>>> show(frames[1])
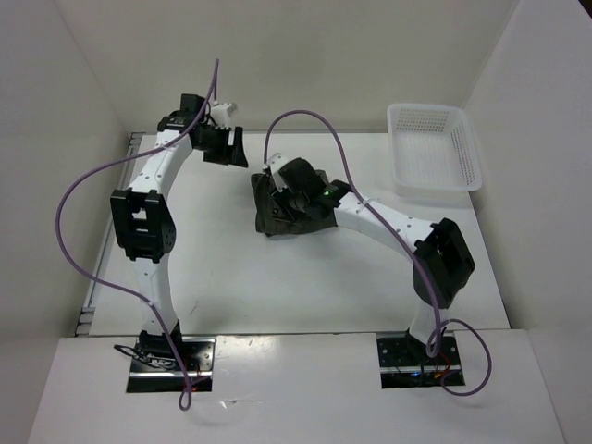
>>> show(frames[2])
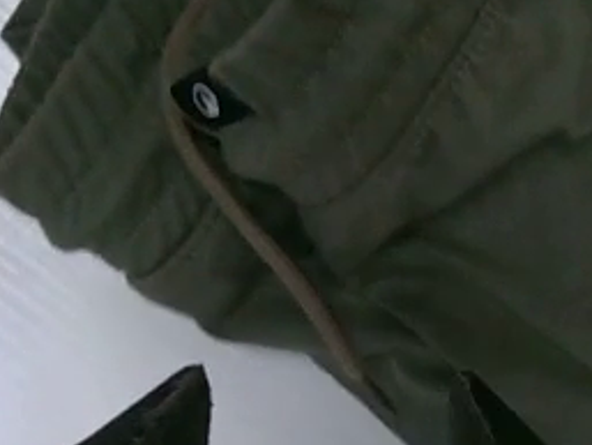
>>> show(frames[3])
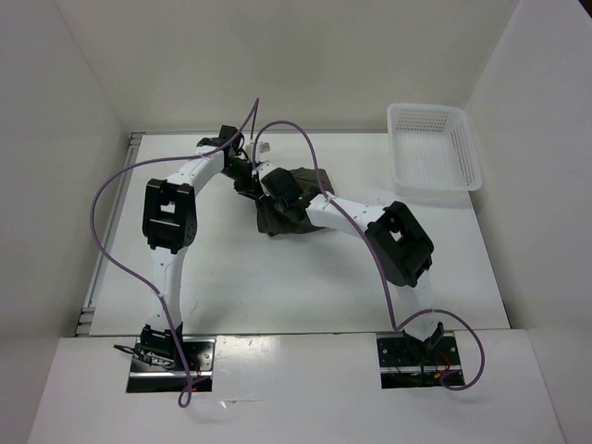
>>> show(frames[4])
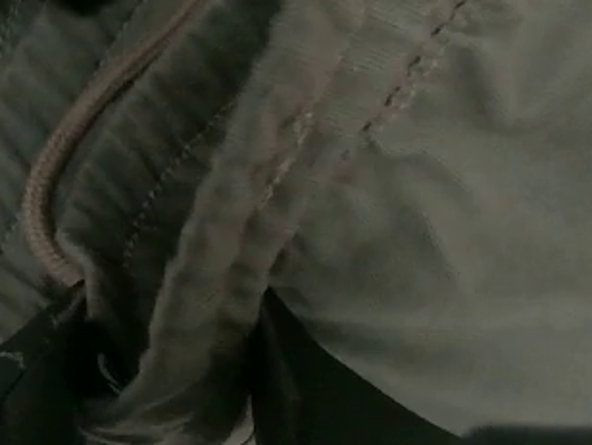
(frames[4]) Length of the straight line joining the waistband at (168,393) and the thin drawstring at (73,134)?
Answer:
47 millimeters.
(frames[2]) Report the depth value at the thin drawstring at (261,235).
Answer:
230 millimeters.
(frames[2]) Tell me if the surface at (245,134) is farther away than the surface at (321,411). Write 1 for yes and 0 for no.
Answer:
0
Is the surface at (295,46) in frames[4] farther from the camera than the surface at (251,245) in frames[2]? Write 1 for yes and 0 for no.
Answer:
0
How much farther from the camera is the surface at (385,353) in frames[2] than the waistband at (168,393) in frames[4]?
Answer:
130 millimeters.
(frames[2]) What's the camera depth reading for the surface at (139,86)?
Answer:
228 millimeters.
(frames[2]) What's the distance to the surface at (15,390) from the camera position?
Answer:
277 millimeters.
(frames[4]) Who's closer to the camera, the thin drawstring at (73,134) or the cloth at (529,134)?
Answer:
The thin drawstring.
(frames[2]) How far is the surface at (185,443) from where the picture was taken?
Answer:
135 millimeters.
